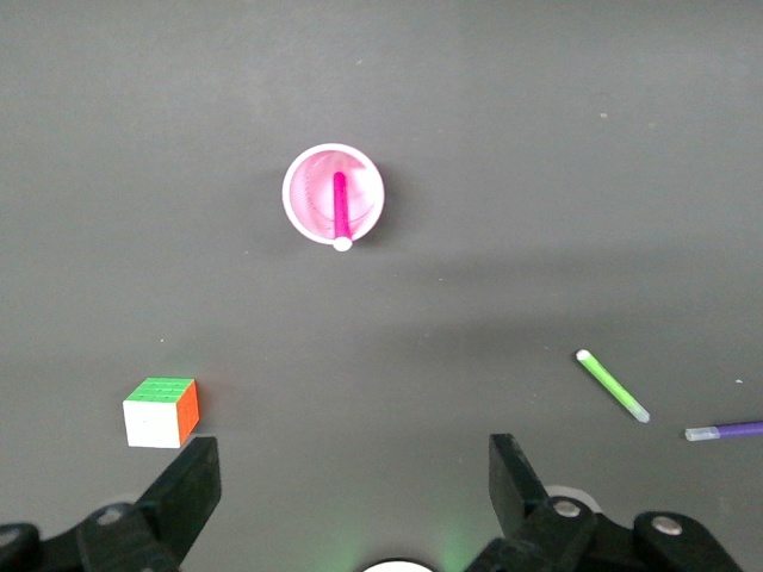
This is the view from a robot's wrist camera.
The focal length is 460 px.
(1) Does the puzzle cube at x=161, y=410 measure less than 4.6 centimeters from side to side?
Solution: nope
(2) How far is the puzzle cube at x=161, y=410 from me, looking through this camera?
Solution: about 52.3 centimeters
